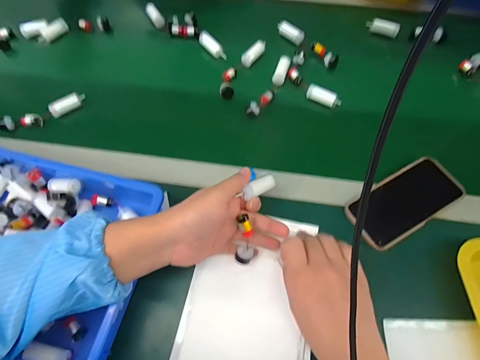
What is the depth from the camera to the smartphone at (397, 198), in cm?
41.0
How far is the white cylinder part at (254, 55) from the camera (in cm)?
53.8
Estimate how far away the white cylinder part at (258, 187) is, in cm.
35.9
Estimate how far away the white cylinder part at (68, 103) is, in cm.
49.6
